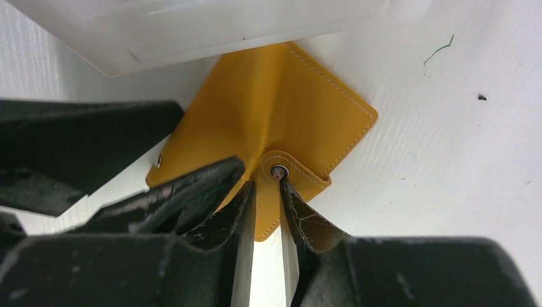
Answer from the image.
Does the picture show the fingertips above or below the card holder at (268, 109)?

below

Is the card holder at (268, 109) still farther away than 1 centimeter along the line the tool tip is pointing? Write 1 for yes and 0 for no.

1

